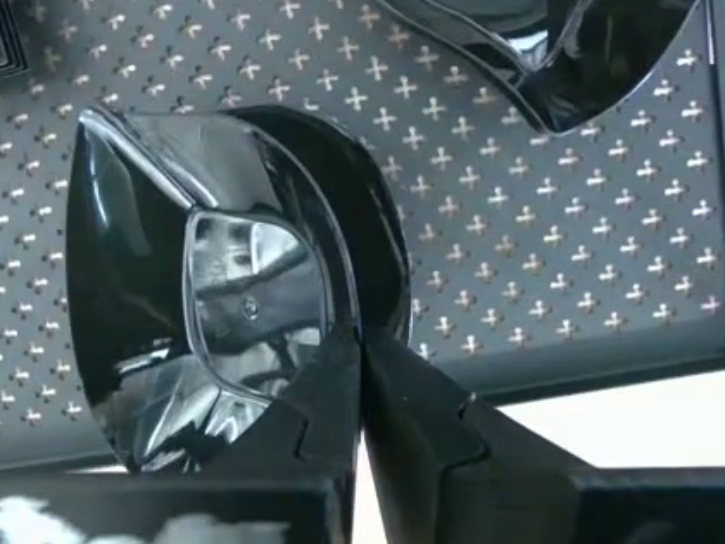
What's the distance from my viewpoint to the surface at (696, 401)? 20.5 cm
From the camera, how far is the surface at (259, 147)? 12.6 cm
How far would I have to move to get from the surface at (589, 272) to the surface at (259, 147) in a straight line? 12.4 cm
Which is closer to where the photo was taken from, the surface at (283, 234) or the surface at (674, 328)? The surface at (283, 234)
